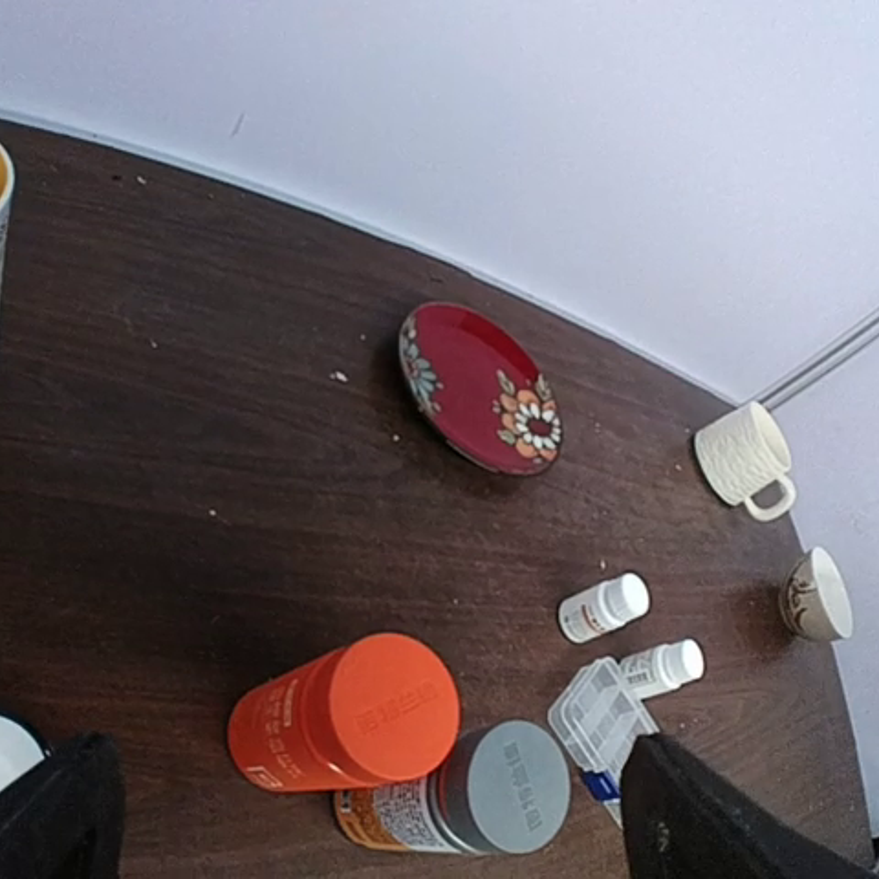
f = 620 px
I'm trying to figure out the layout here. Is the red floral plate located at (471, 376) on the left or the right of the small white bottle located at (614, 603) in the photo?
Options: right | left
Answer: left
The red floral plate located at (471, 376) won't move. To reach it, does the small white bottle located at (614, 603) go up or down in the image?
Options: up | down
Answer: up
